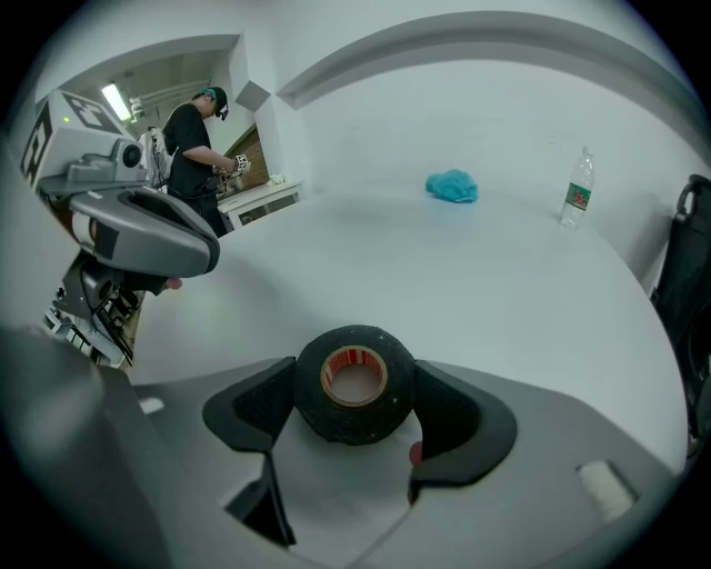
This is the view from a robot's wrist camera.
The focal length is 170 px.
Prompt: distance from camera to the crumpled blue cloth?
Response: Approx. 0.376 m.

